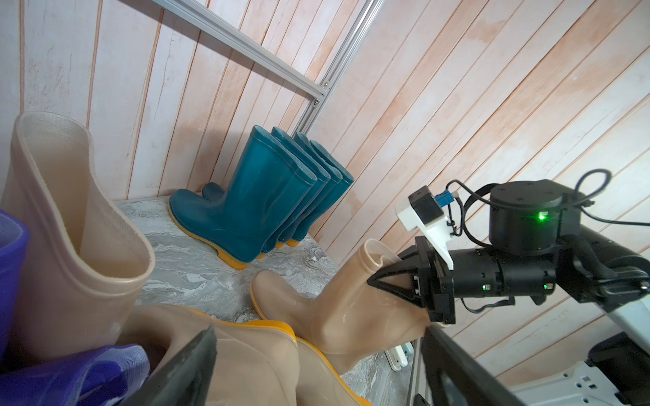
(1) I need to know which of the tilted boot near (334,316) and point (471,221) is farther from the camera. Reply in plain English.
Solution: That would be point (471,221).
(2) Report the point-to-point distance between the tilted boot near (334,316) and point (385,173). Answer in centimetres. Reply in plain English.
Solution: About 50.1 centimeters.
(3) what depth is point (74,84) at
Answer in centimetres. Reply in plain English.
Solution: Point (74,84) sits about 33.5 centimeters away.
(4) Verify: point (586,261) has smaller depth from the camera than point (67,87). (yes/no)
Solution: Yes.
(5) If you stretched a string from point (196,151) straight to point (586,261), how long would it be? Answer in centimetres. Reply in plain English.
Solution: Around 67.9 centimeters.
